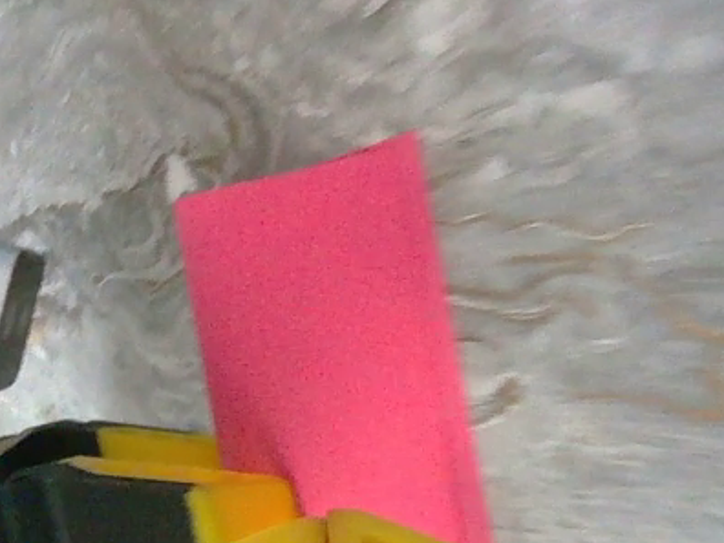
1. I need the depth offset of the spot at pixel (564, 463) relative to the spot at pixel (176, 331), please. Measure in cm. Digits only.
-12
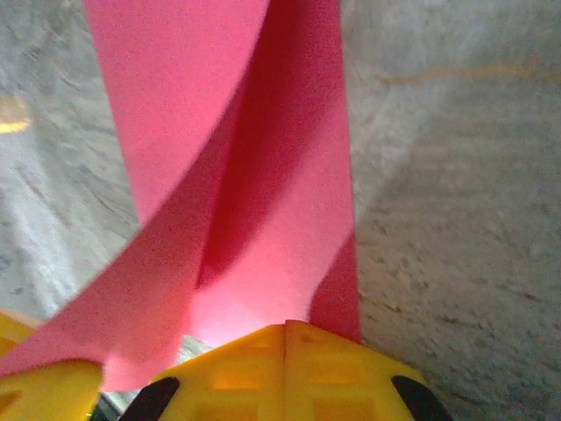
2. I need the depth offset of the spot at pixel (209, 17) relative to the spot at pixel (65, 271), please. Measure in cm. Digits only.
-23
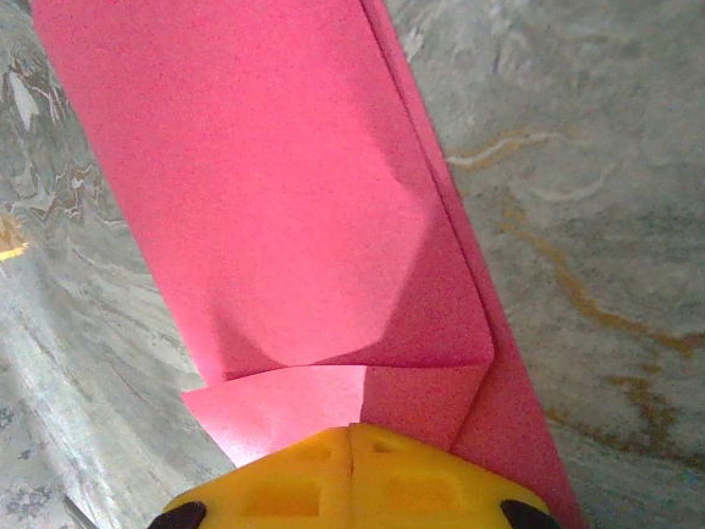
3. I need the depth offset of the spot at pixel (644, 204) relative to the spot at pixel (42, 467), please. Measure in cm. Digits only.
-57
